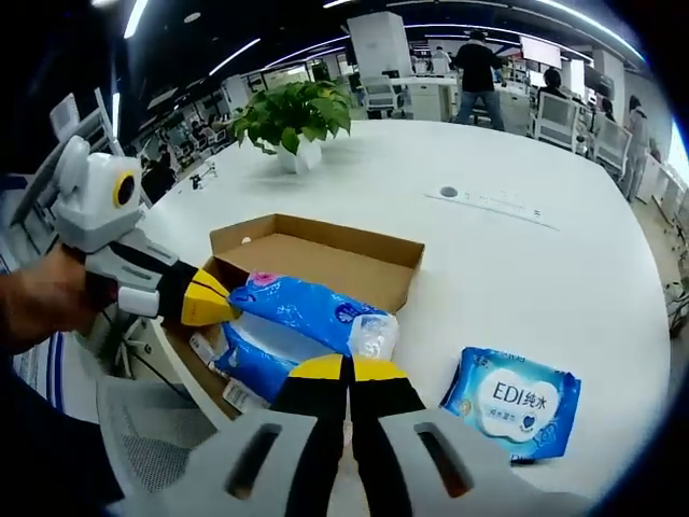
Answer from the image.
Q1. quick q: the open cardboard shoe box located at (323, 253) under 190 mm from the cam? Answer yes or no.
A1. No

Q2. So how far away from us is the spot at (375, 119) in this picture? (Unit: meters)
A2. 3.028

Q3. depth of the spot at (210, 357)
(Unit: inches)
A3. 10.5

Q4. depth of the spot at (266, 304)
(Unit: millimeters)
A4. 144

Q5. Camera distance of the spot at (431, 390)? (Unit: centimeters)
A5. 21.3

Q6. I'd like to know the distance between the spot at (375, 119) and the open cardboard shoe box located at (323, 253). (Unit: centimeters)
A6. 342.1

